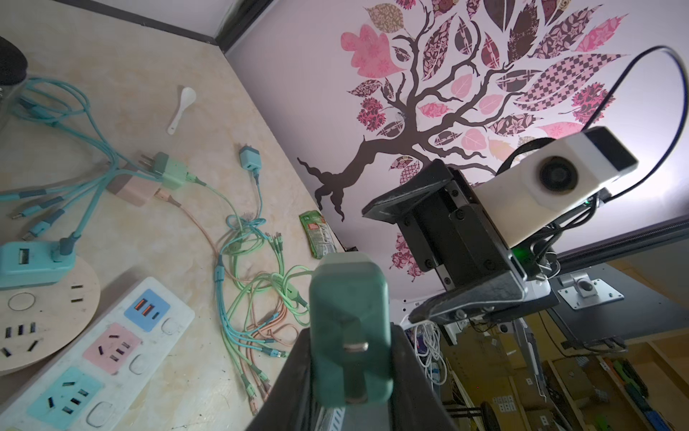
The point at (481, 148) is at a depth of 66.5 cm.
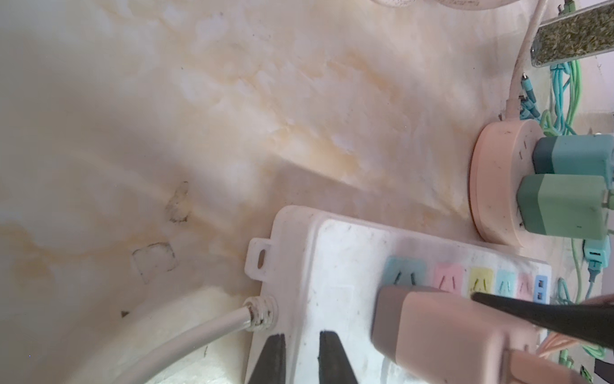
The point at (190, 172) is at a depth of 11.0 cm.
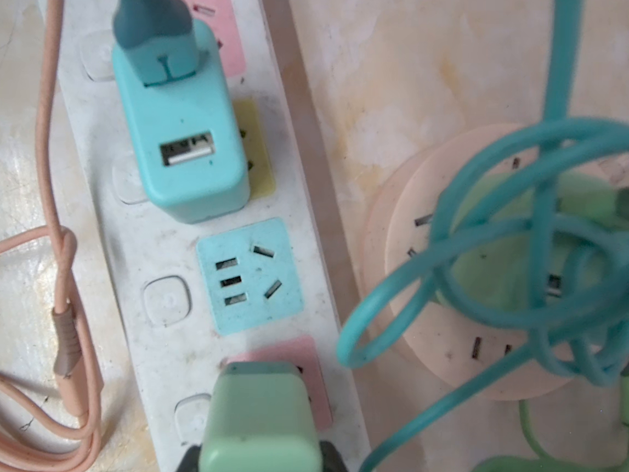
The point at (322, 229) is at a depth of 16.9 cm.
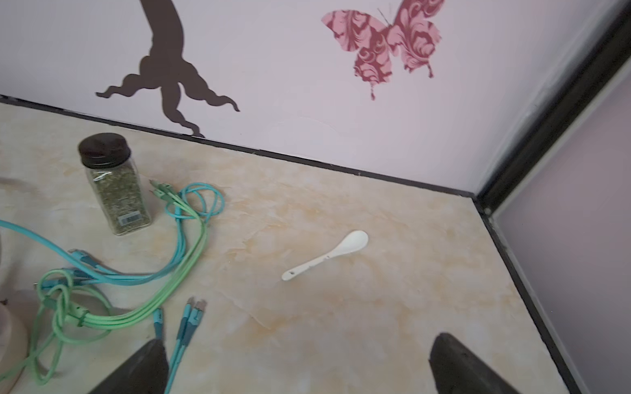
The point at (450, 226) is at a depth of 44.0 cm.
